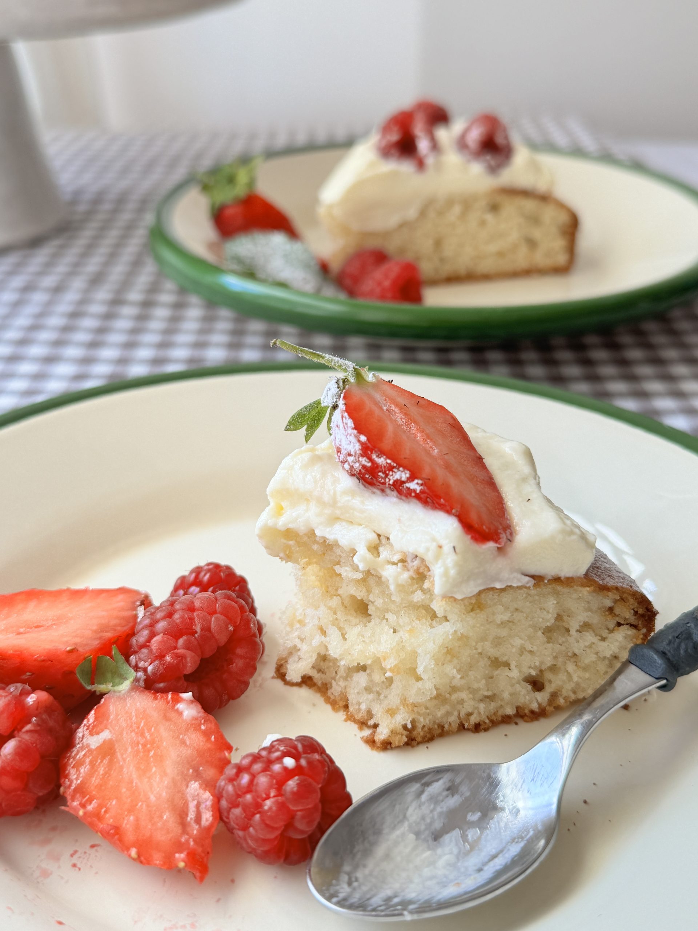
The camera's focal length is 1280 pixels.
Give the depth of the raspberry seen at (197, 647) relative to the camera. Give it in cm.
21.4 cm.
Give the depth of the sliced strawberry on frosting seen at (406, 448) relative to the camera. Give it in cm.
21.2 cm.
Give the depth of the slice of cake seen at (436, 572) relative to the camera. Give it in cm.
20.7 cm.
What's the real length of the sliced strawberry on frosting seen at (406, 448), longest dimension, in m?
0.051 m.
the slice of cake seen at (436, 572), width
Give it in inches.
2.1 in.
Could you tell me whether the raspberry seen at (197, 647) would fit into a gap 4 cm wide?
Yes.
